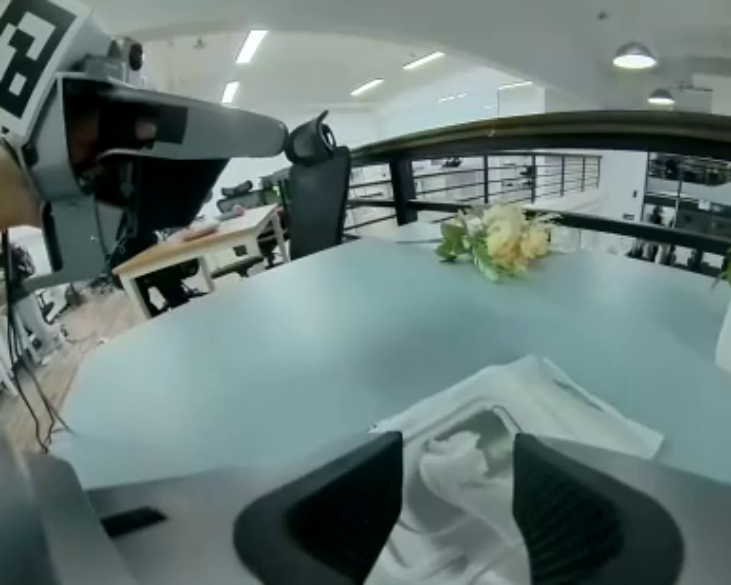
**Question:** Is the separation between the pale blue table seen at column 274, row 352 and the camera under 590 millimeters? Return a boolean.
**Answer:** true

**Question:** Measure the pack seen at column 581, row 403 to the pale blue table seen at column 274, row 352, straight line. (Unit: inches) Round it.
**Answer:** 11 inches or so.

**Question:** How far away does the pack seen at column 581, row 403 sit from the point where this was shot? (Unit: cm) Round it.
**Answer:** Maybe 12 centimeters.

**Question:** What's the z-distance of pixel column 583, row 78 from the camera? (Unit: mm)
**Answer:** Its depth is about 3335 millimeters.

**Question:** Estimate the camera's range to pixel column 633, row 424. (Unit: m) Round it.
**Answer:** I'd estimate 0.10 meters.

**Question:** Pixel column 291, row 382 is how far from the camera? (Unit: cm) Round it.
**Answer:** Depth: 26 centimeters.

